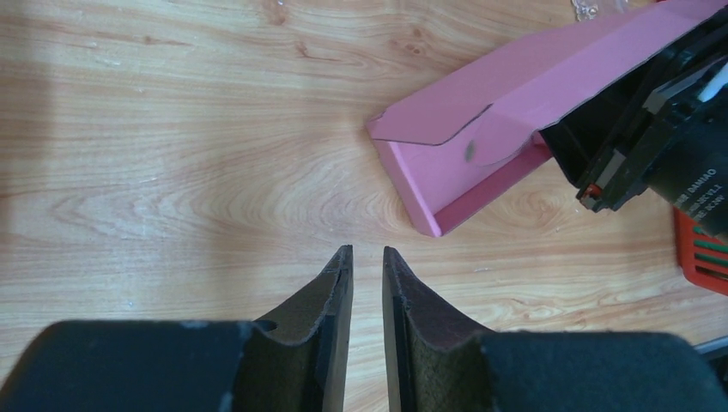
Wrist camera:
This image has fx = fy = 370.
How far does the red basket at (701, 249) sit to either side of the jaws? Reply in plain English.
Answer:
32.8 centimetres right, roughly.
Please estimate how far the red basket lies ahead of the gripper tips along its pointing axis. Reply in plain English.
Answer:
It's 11.8 centimetres.
